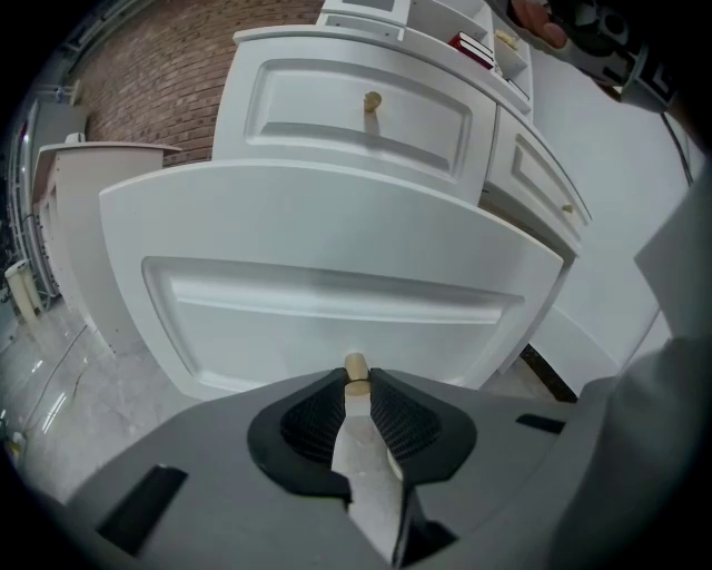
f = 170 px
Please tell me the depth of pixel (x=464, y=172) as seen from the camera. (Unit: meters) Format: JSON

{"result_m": 0.188}

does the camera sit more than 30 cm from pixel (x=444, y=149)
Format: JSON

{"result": false}

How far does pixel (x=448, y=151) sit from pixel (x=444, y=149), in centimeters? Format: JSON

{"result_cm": 0.8}

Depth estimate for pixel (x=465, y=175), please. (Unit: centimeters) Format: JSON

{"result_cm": 19.0}

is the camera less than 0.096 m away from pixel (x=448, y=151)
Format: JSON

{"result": false}

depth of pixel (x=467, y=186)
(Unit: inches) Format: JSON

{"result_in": 7.7}

